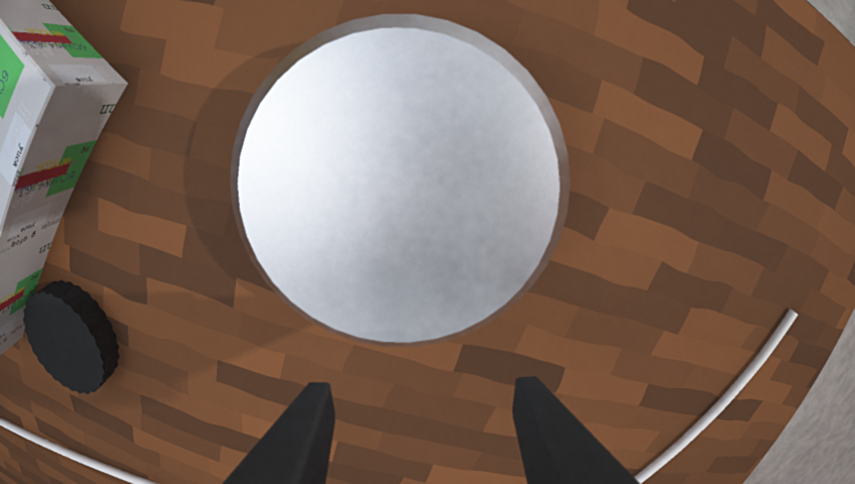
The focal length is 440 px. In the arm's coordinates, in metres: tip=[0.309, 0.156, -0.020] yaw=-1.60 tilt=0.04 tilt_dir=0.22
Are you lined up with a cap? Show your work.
Cap: pixel (71, 336)
Spot straight below the gripper: (422, 335)
Offset right in the picture ≈ -0.145 m
Offset up in the picture ≈ -0.020 m
Picture right, in the arm's axes = (cos(yaw), sin(yaw)) = (cos(-1.60), sin(-1.60)) = (-0.029, -1.000)
Picture up, in the arm's axes = (-sin(yaw), cos(yaw)) = (1.000, -0.029)
Move = offset right * picture right + offset up * picture up = -0.145 * (-0.029, -1.000) + (-0.020) * (1.000, -0.029) = (-0.016, 0.146) m
Goal = tip + move = (0.309, 0.156) + (-0.016, 0.146) = (0.293, 0.302) m
Distance to move = sqrt((-0.016)^2 + 0.146^2) = 0.147 m
Lined up (within 0.02 m)? 0.147 >= 0.02, so no
